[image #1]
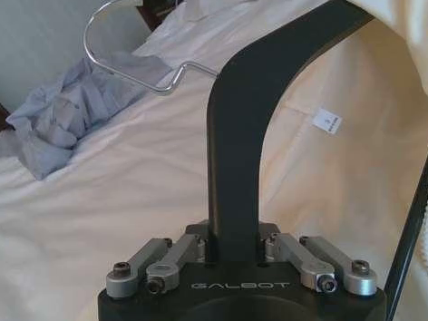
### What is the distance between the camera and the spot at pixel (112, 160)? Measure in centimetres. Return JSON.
{"answer_cm": 56.1}

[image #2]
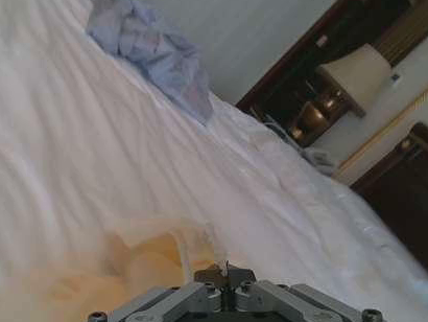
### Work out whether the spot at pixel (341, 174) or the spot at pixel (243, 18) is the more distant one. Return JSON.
{"answer": "spot at pixel (243, 18)"}

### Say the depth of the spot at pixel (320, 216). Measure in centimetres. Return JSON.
{"answer_cm": 116.3}

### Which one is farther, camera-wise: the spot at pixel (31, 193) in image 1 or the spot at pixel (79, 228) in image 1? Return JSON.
{"answer": "spot at pixel (31, 193) in image 1"}

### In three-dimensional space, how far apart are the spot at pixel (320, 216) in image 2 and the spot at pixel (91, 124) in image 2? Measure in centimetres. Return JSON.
{"answer_cm": 79.4}

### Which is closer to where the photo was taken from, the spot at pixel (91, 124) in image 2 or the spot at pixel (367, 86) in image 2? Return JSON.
{"answer": "spot at pixel (91, 124) in image 2"}

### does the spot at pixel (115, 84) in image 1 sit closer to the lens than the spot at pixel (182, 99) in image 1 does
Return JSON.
{"answer": false}

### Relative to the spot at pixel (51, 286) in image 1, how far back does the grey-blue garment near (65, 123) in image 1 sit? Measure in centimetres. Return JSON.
{"answer_cm": 34.1}

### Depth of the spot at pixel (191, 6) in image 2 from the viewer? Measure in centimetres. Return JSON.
{"answer_cm": 340.0}

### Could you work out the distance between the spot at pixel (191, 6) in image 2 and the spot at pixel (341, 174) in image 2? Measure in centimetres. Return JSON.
{"answer_cm": 184.1}

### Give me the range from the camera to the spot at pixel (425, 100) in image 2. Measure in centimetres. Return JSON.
{"answer_cm": 245.7}

